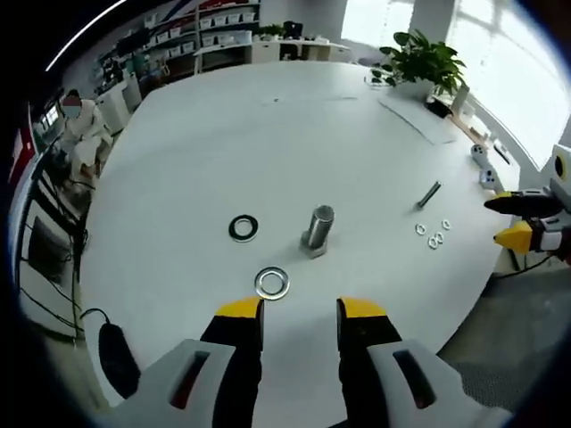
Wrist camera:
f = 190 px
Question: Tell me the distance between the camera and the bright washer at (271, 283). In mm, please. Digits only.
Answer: 187

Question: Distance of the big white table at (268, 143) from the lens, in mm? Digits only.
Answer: 310

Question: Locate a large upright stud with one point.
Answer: (317, 230)

